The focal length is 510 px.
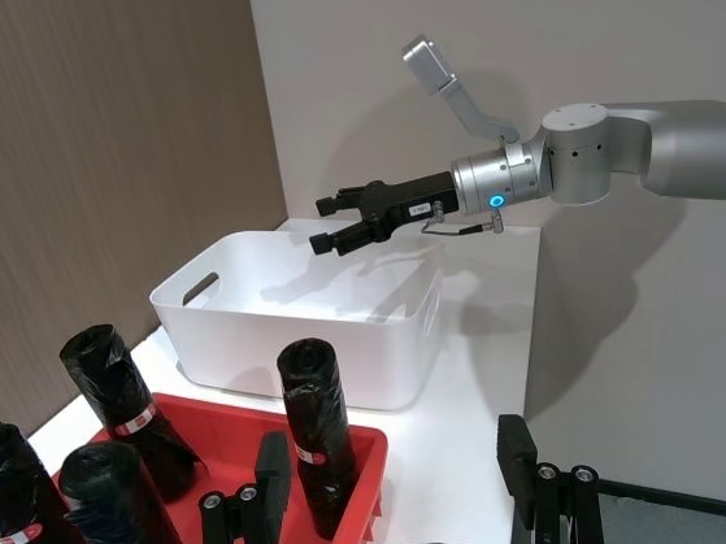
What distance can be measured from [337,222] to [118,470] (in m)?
0.764

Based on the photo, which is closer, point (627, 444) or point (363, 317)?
point (363, 317)

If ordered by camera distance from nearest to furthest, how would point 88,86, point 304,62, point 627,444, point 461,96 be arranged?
1. point 461,96
2. point 88,86
3. point 304,62
4. point 627,444

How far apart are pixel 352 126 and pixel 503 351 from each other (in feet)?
1.657

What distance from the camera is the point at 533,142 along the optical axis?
1.548 ft

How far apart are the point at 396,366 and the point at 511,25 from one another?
1.858 feet

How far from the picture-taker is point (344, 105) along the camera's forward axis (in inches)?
35.41

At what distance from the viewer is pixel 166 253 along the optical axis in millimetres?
724

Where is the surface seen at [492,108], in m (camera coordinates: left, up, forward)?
(-0.211, 0.265, 0.824)

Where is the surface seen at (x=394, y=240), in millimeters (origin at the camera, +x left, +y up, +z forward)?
(-39, 39, 645)

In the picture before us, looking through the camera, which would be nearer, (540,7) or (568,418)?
(540,7)

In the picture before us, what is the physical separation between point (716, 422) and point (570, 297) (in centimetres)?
38.7

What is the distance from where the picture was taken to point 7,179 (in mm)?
505

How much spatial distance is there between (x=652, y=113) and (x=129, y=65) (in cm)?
59.2

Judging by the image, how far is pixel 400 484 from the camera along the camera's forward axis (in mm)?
447

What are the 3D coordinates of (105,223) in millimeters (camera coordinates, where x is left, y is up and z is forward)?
(310, 58, 621)

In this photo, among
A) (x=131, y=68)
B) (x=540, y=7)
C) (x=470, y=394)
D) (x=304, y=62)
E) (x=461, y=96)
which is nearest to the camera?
(x=461, y=96)

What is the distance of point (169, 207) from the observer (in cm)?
72.3

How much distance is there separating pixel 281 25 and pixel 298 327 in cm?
61.6

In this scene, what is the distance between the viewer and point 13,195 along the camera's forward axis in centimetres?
51.2

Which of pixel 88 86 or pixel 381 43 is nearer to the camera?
pixel 88 86

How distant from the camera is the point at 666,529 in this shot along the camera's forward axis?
1106mm

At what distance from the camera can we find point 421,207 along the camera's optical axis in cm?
49.4
